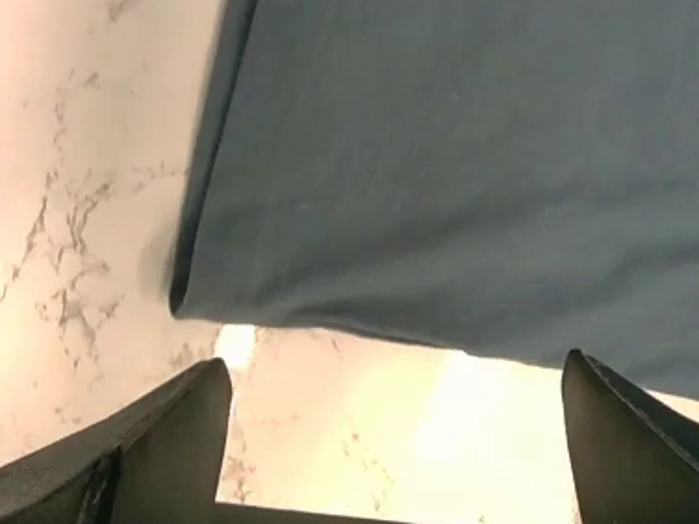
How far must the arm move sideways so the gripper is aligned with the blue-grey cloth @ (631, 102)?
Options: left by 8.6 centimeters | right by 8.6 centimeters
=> right by 8.6 centimeters
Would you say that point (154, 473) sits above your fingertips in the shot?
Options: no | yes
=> no
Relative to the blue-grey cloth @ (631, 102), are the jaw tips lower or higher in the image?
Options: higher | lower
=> lower
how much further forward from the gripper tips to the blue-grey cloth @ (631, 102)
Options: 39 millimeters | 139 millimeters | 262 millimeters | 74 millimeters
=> 139 millimeters
